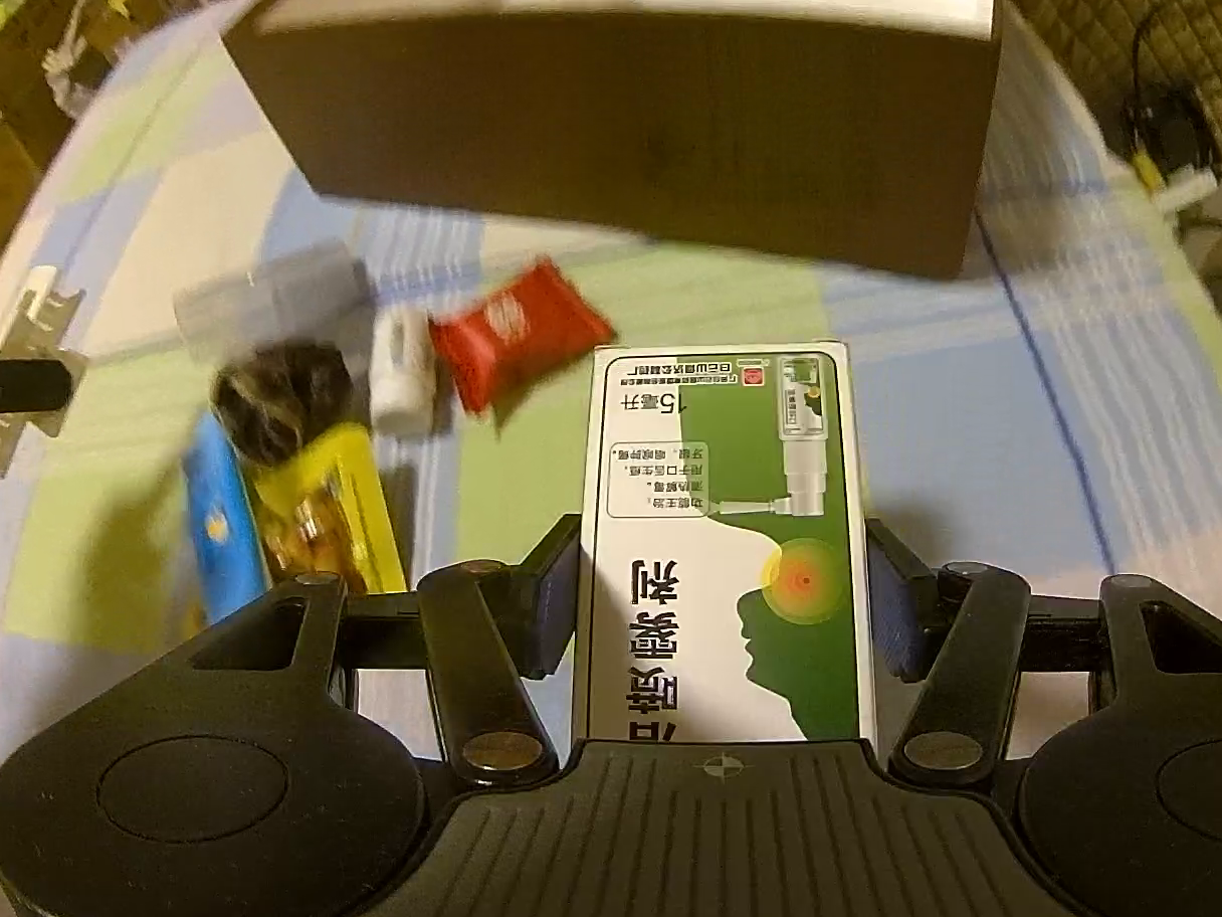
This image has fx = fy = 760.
The estimated width of the red packet is four centimetres.
The 3D distance between the brown box at 715,27 and the red packet at 536,323 comes to thirteen centimetres.
The span of the red packet along its longest direction is six centimetres.
Of the brown box at 715,27 and the red packet, the one farther from the camera is the red packet.
